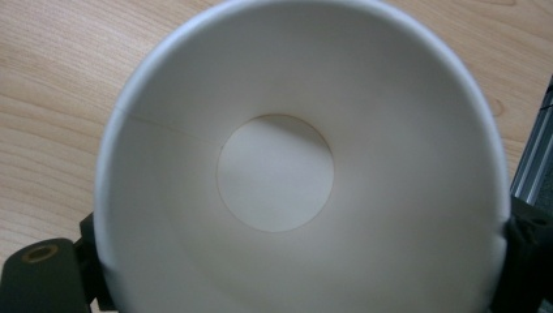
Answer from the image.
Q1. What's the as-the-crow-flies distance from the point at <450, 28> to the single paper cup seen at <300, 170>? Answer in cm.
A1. 12.2cm

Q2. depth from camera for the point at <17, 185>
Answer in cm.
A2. 14.4cm

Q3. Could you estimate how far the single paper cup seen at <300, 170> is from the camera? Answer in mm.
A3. 137mm

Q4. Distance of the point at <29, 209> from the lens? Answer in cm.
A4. 14.4cm

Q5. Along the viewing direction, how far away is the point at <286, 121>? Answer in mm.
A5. 133mm

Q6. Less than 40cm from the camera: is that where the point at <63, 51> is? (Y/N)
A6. Y

